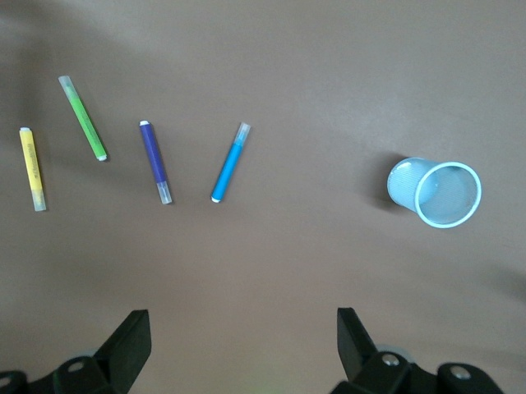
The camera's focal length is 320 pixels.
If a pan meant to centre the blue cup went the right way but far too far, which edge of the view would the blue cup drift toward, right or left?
left
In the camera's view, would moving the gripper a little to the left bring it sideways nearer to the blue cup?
no
